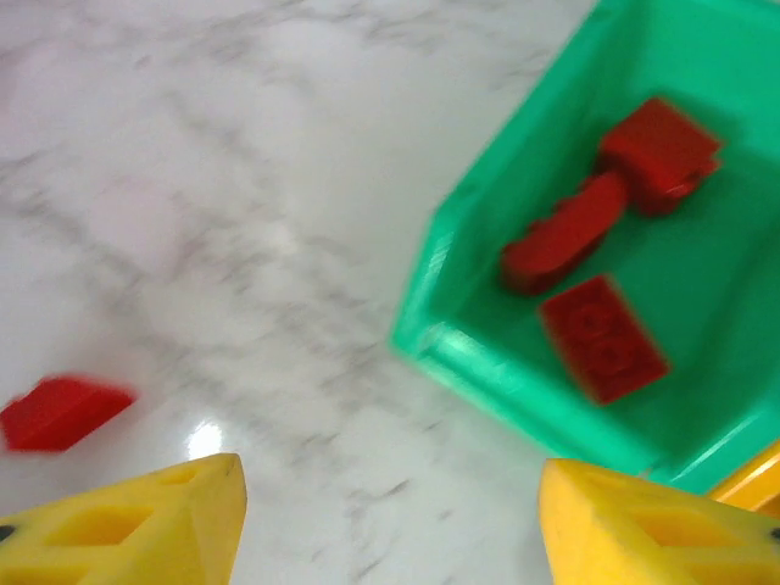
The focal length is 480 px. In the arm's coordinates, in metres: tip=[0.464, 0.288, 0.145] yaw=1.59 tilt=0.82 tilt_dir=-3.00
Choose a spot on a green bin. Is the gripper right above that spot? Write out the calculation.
Green bin: at (707, 268)
Spot straight below the gripper: (432, 484)
Error right in the picture ≈ 0.130 m
Error up in the picture ≈ 0.093 m
Picture right, in the arm's axes = (cos(yaw), sin(yaw)) = (cos(1.59), sin(1.59)) = (-0.019, 1.000)
Picture up, in the arm's axes = (-sin(yaw), cos(yaw)) = (-1.000, -0.019)
Move = error right × picture right + error up × picture up = 0.130 × (-0.019, 1.000) + 0.093 × (-1.000, -0.019) = (-0.095, 0.128) m
Goal = tip + move = (0.464, 0.288) + (-0.095, 0.128) = (0.369, 0.416) m
Length of the move = √((-0.095)² + 0.128²) = 0.159 m
Lined up (within 0.02 m)? 0.159 ≥ 0.02, so no
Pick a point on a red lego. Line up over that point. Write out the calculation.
Red lego: at (63, 411)
Spot straight below the gripper: (432, 484)
Error right in the picture ≈ -0.161 m
Error up in the picture ≈ 0.029 m
Picture right, in the arm's axes = (cos(yaw), sin(yaw)) = (cos(1.59), sin(1.59)) = (-0.019, 1.000)
Picture up, in the arm's axes = (-sin(yaw), cos(yaw)) = (-1.000, -0.019)
Move = error right × picture right + error up × picture up = -0.161 × (-0.019, 1.000) + 0.029 × (-1.000, -0.019) = (-0.026, -0.162) m
Goal = tip + move = (0.464, 0.288) + (-0.026, -0.162) = (0.438, 0.126) m
Length of the move = √((-0.026)² + (-0.162)²) = 0.164 m
Lined up to begin with (within 0.02 m)? 0.164 ≥ 0.02, so no
